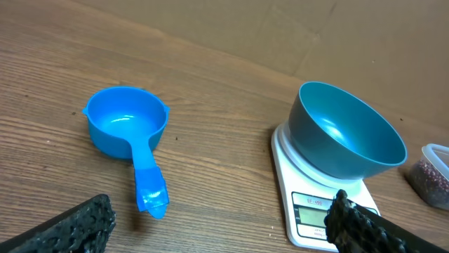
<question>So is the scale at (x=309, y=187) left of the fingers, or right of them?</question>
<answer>Easy: right.</answer>
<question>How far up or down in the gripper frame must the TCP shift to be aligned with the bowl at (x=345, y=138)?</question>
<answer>The gripper's vertical error to the bowl at (x=345, y=138), expressed in its own frame, is 0.118 m down.</answer>
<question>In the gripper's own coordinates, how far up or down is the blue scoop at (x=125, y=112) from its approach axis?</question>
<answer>Go 0.042 m down.</answer>
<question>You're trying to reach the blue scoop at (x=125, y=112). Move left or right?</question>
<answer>Left!</answer>
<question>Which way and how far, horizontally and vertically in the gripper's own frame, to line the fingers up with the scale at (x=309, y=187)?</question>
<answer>Move the gripper 0.115 m right and 0.137 m down.</answer>
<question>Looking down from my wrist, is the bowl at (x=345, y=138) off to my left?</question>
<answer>no</answer>
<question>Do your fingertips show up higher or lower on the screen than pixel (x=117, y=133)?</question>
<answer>In the picture, the fingertips appear lower than pixel (x=117, y=133).</answer>
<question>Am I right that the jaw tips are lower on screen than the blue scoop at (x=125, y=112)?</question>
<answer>Yes.</answer>
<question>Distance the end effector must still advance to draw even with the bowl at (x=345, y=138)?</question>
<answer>0.275 m.</answer>
